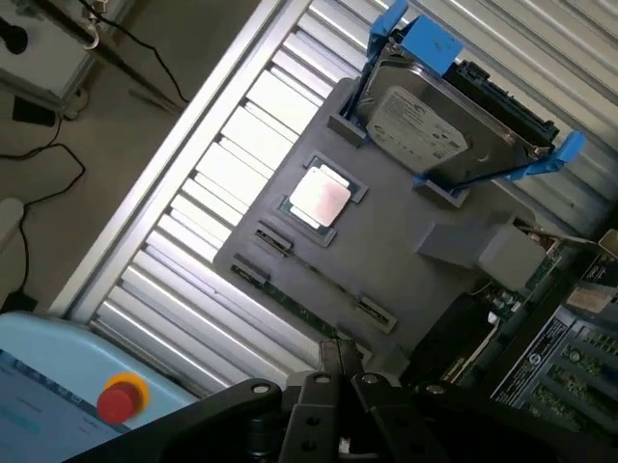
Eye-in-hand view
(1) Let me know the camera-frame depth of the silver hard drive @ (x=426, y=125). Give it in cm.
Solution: 23.6 centimetres
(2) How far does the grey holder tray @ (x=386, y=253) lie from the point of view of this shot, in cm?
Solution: 33.8 centimetres
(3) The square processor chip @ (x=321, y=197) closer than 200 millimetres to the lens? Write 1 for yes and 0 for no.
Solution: 0
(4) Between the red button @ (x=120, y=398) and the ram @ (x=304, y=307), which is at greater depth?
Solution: the ram
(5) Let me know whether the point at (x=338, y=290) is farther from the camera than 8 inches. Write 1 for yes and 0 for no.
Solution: 1
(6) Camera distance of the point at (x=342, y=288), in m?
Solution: 0.334 metres
